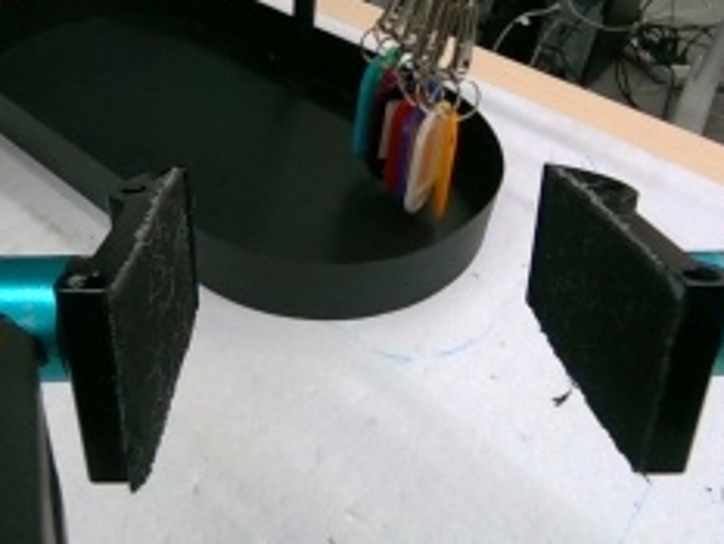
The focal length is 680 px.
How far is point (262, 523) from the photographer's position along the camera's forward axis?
0.196 m

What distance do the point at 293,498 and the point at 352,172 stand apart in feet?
0.541

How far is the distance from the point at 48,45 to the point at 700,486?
0.386m

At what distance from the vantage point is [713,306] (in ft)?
0.255

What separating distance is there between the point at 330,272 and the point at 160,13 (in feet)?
0.860

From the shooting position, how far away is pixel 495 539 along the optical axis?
0.661 feet

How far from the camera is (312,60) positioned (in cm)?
36.1

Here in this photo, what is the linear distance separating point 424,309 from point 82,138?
0.611 feet

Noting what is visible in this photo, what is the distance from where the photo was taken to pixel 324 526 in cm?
19.8

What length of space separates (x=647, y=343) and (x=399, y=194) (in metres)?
0.208

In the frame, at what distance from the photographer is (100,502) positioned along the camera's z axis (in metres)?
0.194

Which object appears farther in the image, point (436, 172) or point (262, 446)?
point (436, 172)

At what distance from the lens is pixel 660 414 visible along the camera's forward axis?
3.29 inches

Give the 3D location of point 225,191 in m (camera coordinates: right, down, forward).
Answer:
(-0.062, -0.037, 0.301)

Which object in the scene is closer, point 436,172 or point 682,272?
point 682,272

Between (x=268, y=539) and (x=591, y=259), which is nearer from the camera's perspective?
(x=591, y=259)

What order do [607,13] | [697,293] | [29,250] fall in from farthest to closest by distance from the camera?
1. [607,13]
2. [29,250]
3. [697,293]

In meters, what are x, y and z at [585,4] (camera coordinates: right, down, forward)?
(0.502, -0.606, 1.550)

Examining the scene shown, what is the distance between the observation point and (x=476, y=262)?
286mm

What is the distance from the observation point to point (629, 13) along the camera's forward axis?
1.681 metres

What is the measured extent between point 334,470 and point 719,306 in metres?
0.153

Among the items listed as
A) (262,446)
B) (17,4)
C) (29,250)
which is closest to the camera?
(262,446)

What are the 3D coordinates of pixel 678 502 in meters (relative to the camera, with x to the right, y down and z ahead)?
(0.097, 0.071, 0.218)
